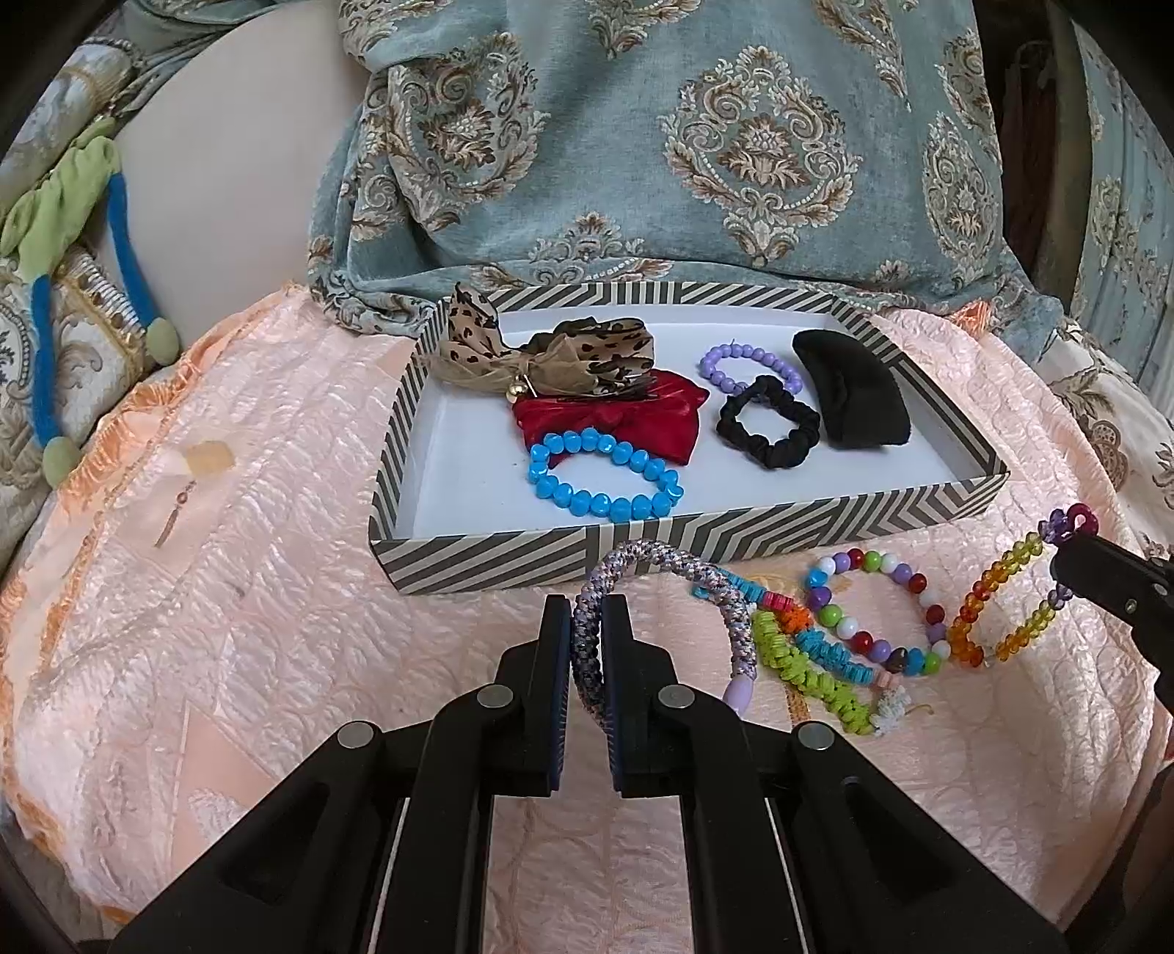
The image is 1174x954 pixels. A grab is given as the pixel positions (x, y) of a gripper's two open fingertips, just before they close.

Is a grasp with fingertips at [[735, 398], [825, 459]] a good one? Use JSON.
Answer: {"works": true}

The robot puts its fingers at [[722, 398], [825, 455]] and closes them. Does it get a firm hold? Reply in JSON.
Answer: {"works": true}

